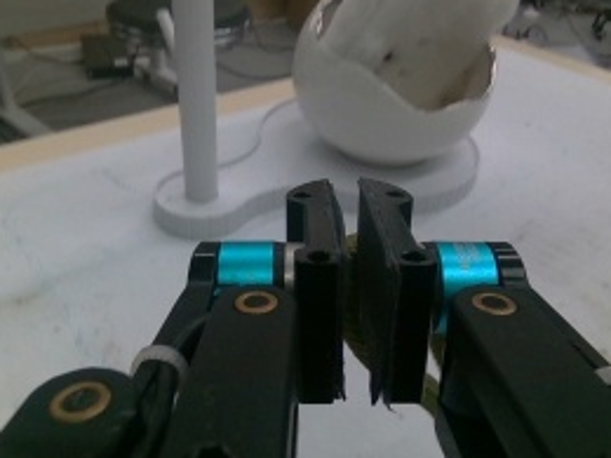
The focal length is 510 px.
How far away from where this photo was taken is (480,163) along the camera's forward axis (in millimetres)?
402

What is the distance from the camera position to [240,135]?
0.379 metres

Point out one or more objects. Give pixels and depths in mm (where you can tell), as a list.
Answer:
- white post [196,69]: 263 mm
- white egg-shaped shell [395,90]

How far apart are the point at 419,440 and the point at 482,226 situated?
0.167 meters

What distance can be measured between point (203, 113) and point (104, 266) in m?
0.098

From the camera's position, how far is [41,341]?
0.231 metres

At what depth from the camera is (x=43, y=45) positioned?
2.222 m

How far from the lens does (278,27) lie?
272.8 cm

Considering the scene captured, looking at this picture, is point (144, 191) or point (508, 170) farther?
point (508, 170)

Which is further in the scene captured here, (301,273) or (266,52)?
(266,52)

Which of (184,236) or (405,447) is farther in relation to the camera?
(184,236)

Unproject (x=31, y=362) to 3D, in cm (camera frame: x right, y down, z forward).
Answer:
(-12.0, 5.9, 22.2)

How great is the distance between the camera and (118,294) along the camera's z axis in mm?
258

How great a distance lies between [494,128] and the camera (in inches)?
18.01

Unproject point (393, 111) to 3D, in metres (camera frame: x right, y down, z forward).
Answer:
(0.052, -0.070, 0.301)

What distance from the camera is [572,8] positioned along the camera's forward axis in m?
3.522

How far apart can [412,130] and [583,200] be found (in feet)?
0.504

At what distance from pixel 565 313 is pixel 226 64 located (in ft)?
7.049
